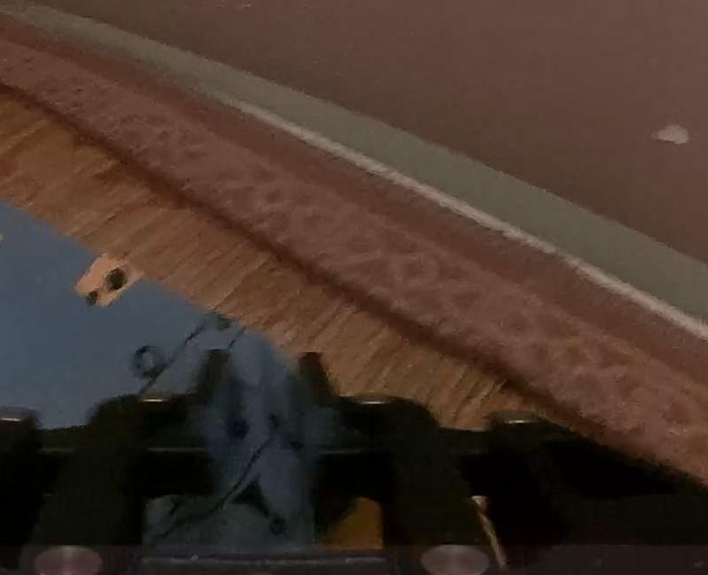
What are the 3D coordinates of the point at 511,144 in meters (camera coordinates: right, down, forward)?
(0.057, -0.050, 0.225)

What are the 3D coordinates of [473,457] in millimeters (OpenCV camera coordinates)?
(17, 23, 86)

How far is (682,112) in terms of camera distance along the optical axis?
7.19 inches

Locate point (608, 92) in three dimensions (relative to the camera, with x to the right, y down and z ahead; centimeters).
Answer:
(8.5, -6.1, 19.5)

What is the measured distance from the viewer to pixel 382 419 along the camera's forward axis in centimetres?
9.6

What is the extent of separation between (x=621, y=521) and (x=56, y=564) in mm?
59

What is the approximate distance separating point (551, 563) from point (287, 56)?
0.240 metres

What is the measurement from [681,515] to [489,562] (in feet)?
0.088

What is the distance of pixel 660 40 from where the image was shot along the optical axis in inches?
6.91

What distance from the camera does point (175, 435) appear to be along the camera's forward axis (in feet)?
0.283

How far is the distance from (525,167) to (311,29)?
0.102 m

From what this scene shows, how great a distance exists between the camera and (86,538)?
5.8 cm

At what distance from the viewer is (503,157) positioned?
229mm

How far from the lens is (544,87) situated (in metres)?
0.207

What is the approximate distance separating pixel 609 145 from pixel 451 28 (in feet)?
0.225

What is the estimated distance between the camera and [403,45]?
0.229 metres

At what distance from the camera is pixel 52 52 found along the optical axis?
0.260 metres

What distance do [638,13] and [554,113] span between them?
47mm
